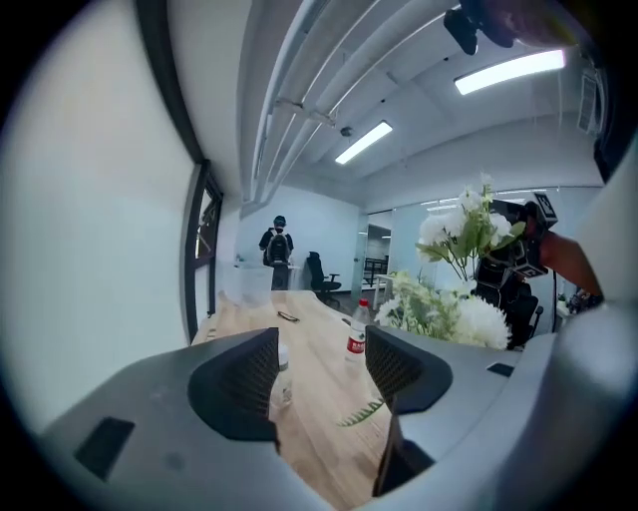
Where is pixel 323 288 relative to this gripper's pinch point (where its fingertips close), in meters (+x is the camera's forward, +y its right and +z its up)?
(2.779, 0.057, -0.652)

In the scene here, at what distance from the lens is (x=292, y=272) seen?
303.5 centimetres

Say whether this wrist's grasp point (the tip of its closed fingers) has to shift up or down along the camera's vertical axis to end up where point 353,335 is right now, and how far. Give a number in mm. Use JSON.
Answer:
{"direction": "down", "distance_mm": 223}

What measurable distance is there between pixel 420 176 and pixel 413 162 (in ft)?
1.25

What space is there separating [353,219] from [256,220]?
229.2 centimetres

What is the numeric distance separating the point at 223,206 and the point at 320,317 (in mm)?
1864

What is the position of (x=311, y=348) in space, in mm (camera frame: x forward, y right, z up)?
(515, -33, -365)

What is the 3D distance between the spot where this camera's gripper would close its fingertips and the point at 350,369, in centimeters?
45.6

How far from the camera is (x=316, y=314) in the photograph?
2.769 ft

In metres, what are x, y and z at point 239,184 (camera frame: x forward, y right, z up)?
(1.447, -0.876, 0.750)

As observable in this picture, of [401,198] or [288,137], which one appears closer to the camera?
[288,137]

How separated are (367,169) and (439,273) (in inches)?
112.47

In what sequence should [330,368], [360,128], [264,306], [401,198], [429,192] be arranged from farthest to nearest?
1. [401,198]
2. [429,192]
3. [360,128]
4. [264,306]
5. [330,368]

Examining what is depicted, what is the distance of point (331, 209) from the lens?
3463mm

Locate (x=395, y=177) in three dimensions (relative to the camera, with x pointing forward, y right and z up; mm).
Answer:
(3040, 1723, 1740)

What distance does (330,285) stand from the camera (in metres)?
2.93

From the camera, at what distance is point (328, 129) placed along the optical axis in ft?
6.78

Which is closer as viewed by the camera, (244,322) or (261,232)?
(244,322)

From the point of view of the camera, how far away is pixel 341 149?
259.1 centimetres

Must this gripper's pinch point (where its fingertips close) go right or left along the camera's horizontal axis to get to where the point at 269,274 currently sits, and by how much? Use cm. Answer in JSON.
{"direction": "left", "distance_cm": 33.3}

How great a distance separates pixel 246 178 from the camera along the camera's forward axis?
1.73m

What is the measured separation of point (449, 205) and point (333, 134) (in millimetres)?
2403

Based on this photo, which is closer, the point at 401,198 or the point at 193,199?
the point at 193,199

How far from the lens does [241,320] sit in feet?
2.15

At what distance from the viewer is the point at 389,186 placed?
3.20 metres

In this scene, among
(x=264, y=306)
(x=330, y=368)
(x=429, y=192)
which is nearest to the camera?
(x=330, y=368)

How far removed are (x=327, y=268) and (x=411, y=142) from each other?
308.7 centimetres
